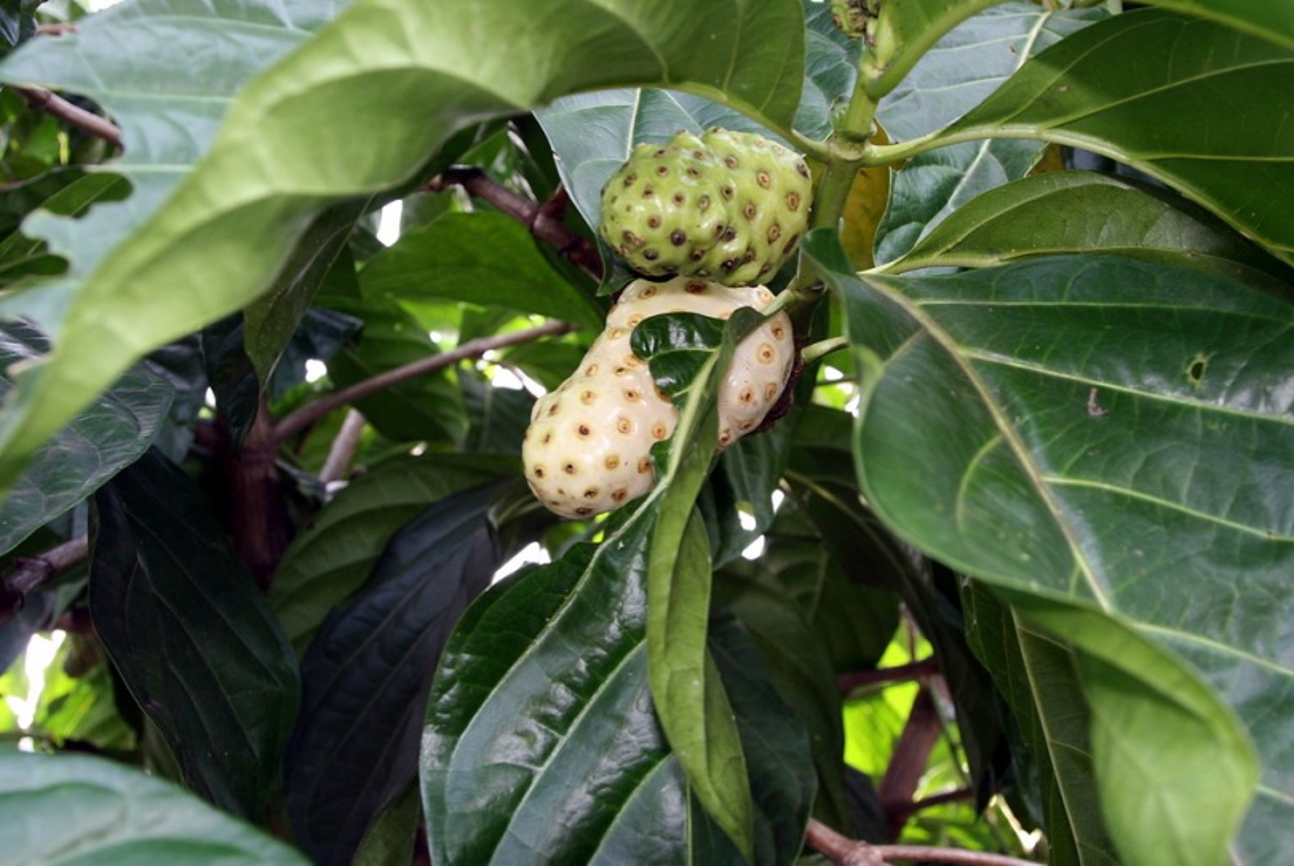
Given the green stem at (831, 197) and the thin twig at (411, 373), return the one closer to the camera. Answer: The green stem
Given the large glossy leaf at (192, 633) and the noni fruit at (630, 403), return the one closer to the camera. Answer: The noni fruit
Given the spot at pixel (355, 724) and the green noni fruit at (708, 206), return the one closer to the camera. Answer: The green noni fruit at (708, 206)
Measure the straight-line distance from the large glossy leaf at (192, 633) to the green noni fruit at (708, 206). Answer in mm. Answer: 292 mm
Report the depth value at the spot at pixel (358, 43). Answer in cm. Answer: 43.5 cm
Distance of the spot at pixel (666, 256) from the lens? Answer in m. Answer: 0.579 m
